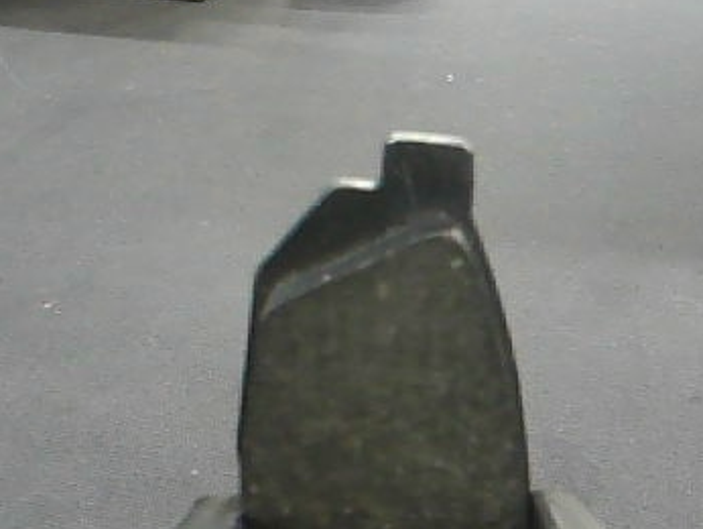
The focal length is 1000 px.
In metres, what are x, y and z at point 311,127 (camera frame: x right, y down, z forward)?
(-0.032, -0.110, 0.811)

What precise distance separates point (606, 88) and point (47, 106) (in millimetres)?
473

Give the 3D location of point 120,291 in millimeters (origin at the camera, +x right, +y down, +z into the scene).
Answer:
(-142, 17, 622)

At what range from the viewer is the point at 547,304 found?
589 mm

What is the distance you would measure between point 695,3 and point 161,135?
567 mm

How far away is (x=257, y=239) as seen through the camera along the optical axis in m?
0.666

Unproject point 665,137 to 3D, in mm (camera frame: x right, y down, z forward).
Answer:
(242, -98, 773)

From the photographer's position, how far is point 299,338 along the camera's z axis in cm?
11.6

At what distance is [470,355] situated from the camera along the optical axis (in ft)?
0.378

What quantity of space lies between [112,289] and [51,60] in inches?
16.36

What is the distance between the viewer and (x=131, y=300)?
24.15 inches

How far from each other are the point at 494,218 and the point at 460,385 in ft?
1.870

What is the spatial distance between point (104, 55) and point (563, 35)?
0.434 m

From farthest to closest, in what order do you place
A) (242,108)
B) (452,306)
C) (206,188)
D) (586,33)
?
(586,33) → (242,108) → (206,188) → (452,306)

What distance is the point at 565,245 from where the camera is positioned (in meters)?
0.645

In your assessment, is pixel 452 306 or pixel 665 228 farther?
pixel 665 228

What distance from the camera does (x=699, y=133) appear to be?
777mm

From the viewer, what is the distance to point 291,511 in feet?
0.383

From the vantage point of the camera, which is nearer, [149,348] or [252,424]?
[252,424]

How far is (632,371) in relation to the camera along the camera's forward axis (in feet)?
1.749

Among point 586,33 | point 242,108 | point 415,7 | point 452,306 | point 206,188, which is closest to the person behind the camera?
point 452,306

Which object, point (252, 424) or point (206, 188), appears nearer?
point (252, 424)

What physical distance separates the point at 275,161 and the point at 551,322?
0.278 metres
